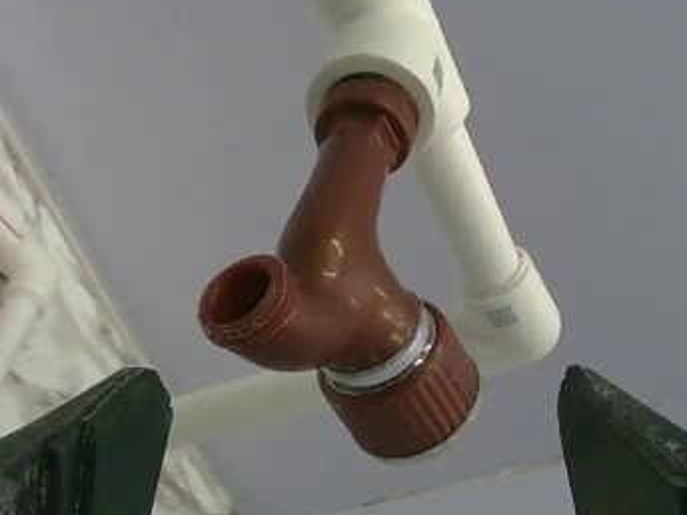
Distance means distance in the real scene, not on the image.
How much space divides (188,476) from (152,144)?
1.003 ft

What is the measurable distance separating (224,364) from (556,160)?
34.6cm

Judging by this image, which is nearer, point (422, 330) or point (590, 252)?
point (422, 330)

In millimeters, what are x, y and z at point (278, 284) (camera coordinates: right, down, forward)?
(-12, 5, 148)

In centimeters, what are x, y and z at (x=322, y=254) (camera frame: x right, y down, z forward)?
(-0.4, -0.1, 16.6)

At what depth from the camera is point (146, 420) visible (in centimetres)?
13.8

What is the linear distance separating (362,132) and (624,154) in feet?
1.383

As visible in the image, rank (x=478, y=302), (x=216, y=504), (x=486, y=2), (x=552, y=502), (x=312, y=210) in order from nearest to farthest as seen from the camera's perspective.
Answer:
(x=312, y=210) → (x=478, y=302) → (x=486, y=2) → (x=552, y=502) → (x=216, y=504)

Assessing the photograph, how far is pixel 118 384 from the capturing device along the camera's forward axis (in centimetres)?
13.3

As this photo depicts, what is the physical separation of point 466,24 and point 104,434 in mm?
496

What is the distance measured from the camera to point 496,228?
28.9 centimetres

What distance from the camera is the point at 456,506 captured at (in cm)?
70.1

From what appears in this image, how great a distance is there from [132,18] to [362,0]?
434 millimetres

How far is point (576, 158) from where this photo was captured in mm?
580

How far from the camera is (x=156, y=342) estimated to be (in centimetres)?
72.5

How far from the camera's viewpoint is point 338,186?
18.5 centimetres

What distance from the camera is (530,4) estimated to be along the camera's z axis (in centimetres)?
54.4

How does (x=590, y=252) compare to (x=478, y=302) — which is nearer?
(x=478, y=302)

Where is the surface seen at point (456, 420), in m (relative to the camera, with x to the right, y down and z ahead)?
(0.028, 0.041, 0.193)

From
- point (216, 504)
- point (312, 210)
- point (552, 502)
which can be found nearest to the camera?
point (312, 210)

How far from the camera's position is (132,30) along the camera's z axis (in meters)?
0.615

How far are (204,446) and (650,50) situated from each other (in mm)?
528

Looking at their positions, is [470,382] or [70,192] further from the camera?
[70,192]
